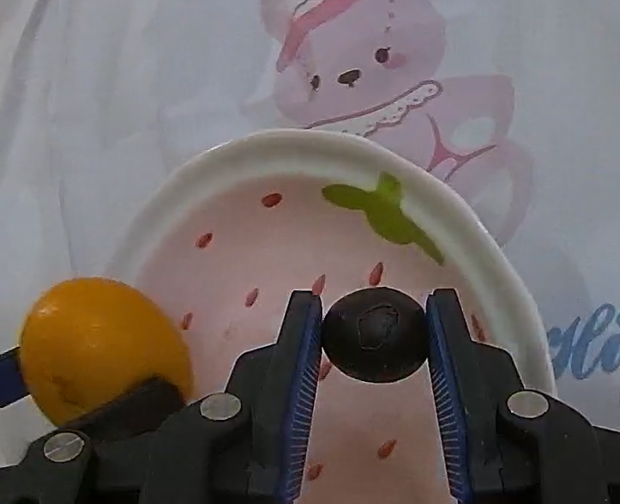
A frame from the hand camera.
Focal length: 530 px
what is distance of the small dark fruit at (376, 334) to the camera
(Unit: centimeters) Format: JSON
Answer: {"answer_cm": 11.9}
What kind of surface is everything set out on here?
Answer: Everything is on a white cloth or sheet printed with a pink cartoon animal and some blue lettering.
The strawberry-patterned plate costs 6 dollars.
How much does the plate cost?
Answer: 6 dollars
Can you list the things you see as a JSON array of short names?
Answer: ["round orange fruit", "small dark round object", "pink strawberry-patterned plate", "black gripper fingers", "white cloth with cartoon animal print"]
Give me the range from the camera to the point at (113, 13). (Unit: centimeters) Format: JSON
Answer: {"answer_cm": 27.8}
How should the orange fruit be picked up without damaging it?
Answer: Grip it gently around its sides with light, even pressure so the skin isn't bruised or punctured.
